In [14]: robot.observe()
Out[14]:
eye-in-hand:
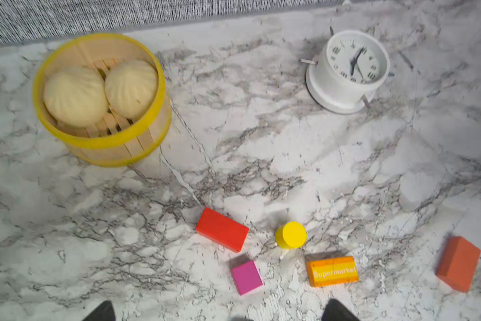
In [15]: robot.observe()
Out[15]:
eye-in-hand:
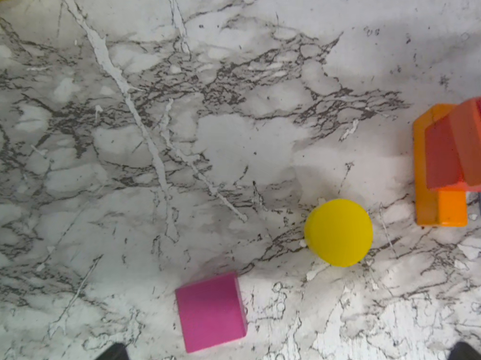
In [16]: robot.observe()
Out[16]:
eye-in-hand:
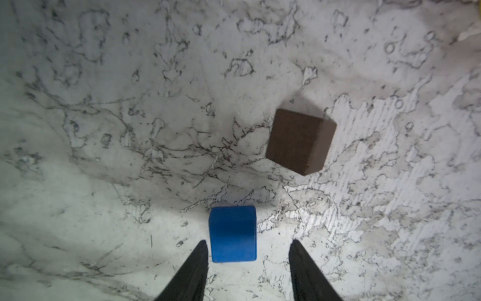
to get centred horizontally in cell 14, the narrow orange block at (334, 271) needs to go left.
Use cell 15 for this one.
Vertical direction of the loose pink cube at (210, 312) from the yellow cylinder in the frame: down
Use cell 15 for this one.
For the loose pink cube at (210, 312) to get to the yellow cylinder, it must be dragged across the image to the right.
